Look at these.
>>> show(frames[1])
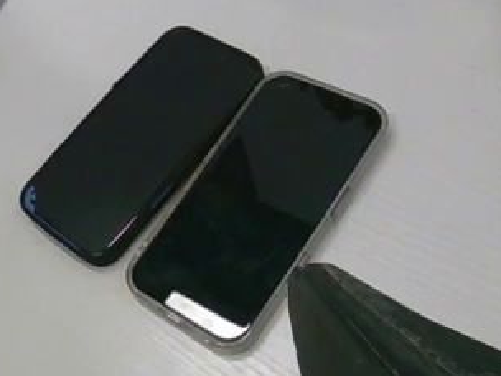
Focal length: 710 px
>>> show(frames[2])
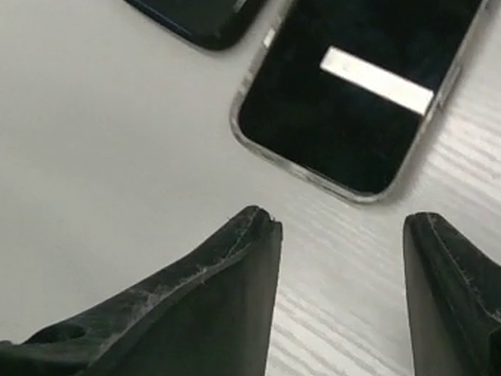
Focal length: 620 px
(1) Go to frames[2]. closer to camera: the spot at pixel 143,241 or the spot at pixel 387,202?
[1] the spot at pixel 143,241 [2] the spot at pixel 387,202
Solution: 2
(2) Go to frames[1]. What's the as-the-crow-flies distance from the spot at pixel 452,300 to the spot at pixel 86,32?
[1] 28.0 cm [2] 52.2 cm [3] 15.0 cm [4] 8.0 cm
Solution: 1
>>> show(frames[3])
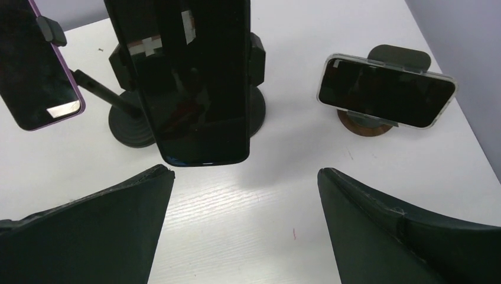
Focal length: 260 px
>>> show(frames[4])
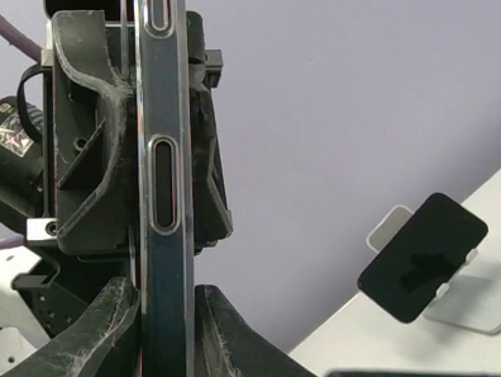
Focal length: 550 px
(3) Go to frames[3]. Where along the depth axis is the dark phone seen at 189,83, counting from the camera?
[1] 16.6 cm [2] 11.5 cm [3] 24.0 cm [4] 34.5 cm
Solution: 1
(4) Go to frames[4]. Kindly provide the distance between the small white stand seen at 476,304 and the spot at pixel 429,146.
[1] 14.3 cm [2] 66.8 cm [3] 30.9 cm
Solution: 3
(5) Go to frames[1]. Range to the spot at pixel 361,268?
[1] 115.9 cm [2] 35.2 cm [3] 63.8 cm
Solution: 2
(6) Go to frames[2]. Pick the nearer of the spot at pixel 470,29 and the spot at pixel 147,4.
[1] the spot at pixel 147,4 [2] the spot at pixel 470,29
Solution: 2
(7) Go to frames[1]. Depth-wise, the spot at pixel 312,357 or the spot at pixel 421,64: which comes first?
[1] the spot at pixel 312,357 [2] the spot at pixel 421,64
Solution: 1
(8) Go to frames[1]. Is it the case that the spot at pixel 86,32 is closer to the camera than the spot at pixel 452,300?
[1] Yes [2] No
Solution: 2
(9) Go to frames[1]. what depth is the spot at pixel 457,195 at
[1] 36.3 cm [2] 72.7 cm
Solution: 1
